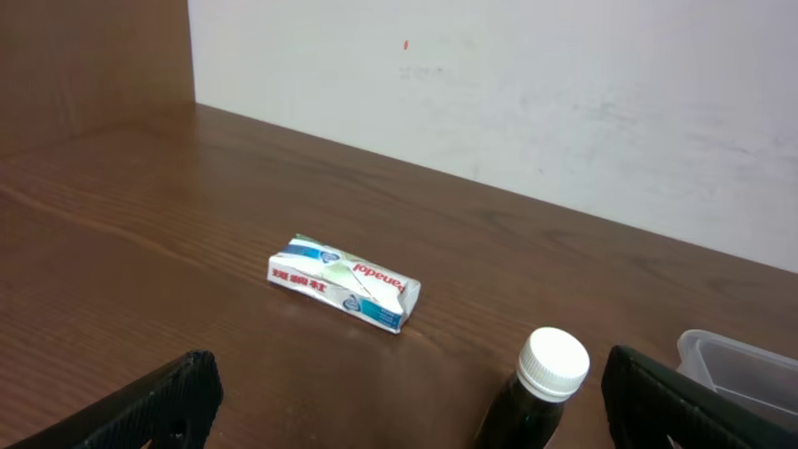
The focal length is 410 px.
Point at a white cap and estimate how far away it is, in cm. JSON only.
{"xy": [552, 361], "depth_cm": 18.3}
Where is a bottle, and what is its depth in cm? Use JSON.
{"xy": [525, 412], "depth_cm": 19.1}
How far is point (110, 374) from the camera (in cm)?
25.7
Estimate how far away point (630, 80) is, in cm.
49.2
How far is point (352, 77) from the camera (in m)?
0.587
